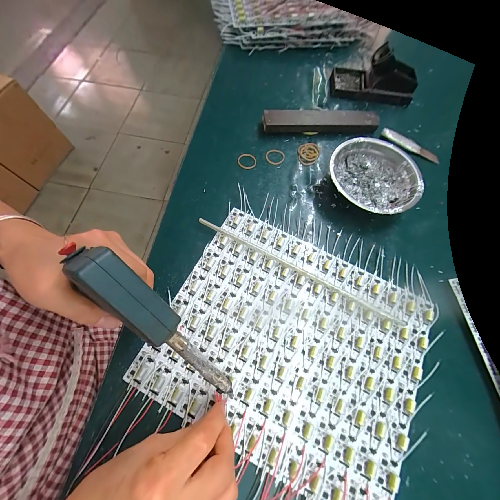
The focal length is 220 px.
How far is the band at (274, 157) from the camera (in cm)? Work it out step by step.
Edges: (265, 157), (284, 157)
Actual size ≈ 3.2 cm
Size in pixels = 284 - 265 = 19 px
Distance from the camera = focal length · actual size / size in pixels = 220 · 3.2 / 19 = 37.1 cm
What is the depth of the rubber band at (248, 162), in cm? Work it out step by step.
Edges: (237, 161), (256, 161)
Actual size ≈ 3.2 cm
Size in pixels = 256 - 237 = 19 px
Distance from the camera = focal length · actual size / size in pixels = 220 · 3.2 / 19 = 37.1 cm
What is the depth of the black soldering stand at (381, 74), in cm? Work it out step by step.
Edges: (330, 77), (417, 77)
Actual size ≈ 16.1 cm
Size in pixels = 417 - 330 = 87 px
Distance from the camera = focal length · actual size / size in pixels = 220 · 16.1 / 87 = 40.7 cm
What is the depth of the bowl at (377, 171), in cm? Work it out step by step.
Edges: (330, 177), (422, 177)
Actual size ≈ 13.6 cm
Size in pixels = 422 - 330 = 92 px
Distance from the camera = focal length · actual size / size in pixels = 220 · 13.6 / 92 = 32.5 cm
